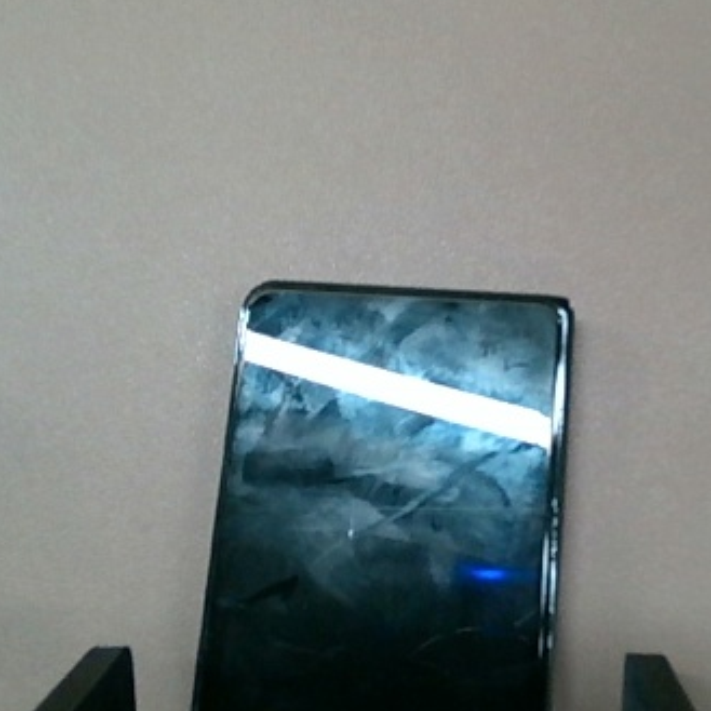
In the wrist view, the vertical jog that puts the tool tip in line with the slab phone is two centimetres up.
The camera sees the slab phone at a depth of seventeen centimetres.
